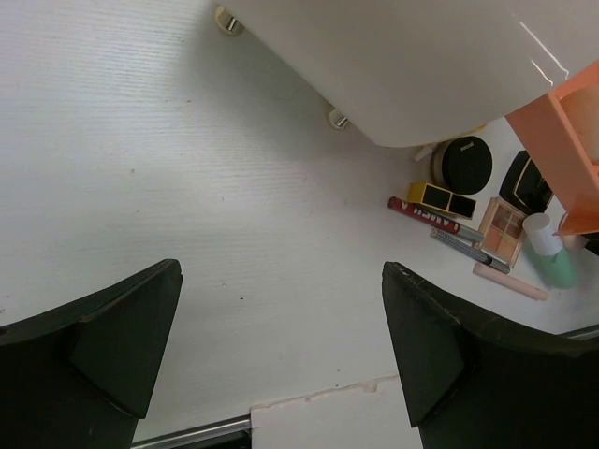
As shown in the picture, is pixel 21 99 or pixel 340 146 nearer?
pixel 21 99

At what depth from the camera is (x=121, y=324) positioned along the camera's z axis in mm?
100

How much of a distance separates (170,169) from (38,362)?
25.5 cm

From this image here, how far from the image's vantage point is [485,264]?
0.439 m

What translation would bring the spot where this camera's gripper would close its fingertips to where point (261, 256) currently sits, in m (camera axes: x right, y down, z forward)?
(-0.023, 0.010, 0.194)

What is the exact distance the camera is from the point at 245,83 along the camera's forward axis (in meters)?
0.320

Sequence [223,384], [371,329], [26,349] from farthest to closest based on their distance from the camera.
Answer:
[371,329] > [223,384] > [26,349]

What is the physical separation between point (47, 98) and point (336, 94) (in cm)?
21.3

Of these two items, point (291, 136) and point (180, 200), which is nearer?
point (180, 200)

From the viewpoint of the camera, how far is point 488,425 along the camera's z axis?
0.070 meters

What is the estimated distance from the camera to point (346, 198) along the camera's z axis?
14.48 inches

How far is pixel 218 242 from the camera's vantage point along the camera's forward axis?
1.076 ft

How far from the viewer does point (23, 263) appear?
0.909ft

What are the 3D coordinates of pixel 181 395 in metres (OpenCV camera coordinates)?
(-0.101, 0.152, 0.332)

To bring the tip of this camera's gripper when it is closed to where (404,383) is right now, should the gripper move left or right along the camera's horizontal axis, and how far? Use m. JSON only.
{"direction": "right", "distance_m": 0.042}

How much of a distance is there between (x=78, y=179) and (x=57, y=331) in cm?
24.5

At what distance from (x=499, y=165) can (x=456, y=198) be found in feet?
0.318

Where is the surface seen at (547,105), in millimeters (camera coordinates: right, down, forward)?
(118, -57, 169)

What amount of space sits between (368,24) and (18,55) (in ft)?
0.824

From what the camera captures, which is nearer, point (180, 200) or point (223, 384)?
point (180, 200)

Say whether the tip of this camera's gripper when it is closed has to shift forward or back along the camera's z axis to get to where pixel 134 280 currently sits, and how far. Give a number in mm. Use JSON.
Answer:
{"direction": "back", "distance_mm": 33}

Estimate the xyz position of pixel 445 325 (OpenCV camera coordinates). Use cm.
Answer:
(3.6, 2.3, 8.6)

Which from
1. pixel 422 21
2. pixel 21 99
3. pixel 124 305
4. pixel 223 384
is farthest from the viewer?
pixel 223 384

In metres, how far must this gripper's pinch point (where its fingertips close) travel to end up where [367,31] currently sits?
0.121

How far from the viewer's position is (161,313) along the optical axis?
0.427 feet

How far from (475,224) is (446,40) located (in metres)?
0.322

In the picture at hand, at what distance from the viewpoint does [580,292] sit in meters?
0.518
